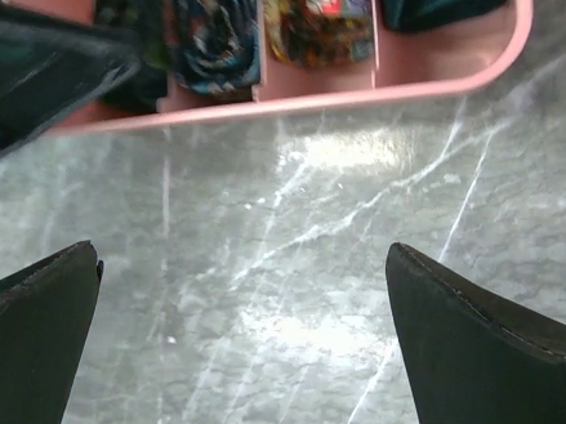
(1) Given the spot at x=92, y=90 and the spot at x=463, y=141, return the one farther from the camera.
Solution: the spot at x=463, y=141
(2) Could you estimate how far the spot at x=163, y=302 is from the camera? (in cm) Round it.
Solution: around 38 cm
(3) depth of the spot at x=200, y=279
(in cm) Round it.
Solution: around 37 cm
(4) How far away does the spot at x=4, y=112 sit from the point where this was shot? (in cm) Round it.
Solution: around 22 cm
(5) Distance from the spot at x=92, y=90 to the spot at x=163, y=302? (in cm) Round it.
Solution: around 20 cm
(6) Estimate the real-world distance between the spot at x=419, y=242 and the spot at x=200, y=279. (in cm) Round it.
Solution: around 16 cm
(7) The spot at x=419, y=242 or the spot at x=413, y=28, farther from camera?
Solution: the spot at x=419, y=242
